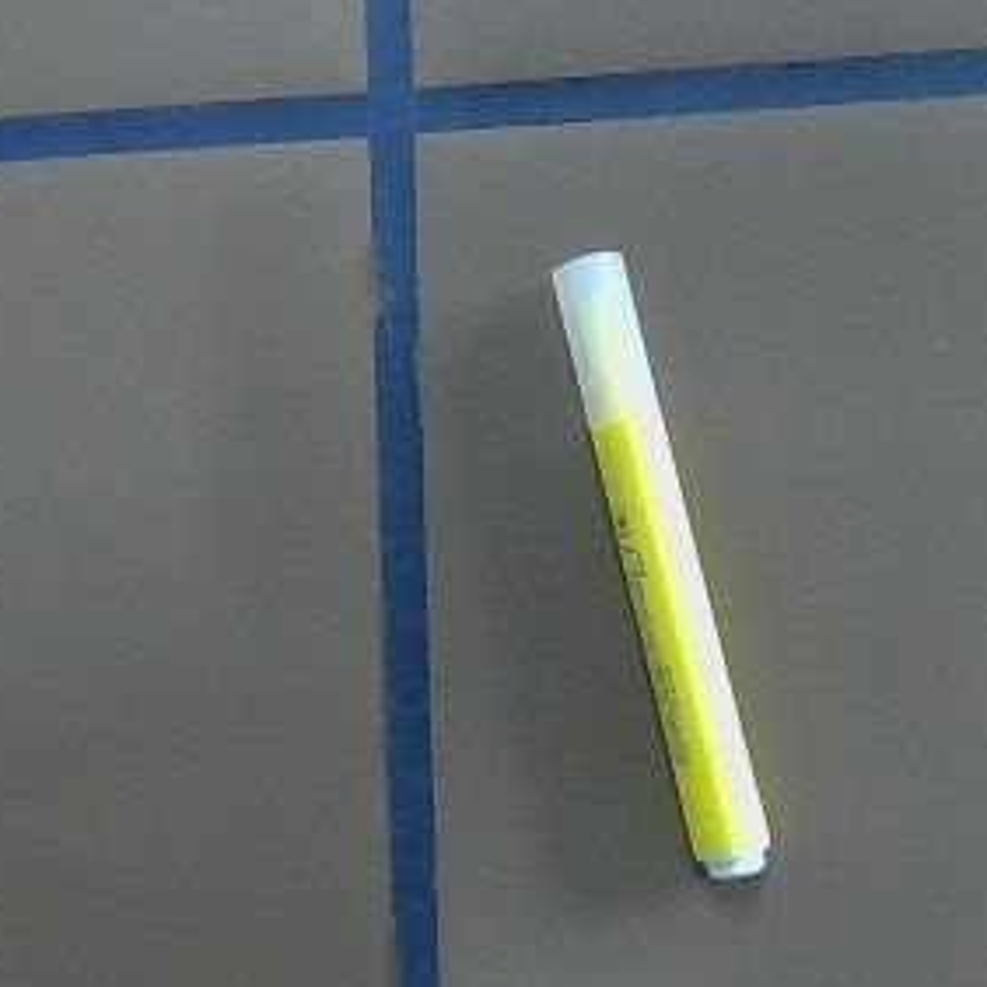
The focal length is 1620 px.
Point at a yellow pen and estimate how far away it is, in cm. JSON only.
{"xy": [663, 579], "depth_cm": 33.6}
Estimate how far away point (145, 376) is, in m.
0.363
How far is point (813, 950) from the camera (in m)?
0.341
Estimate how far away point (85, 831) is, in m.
0.359
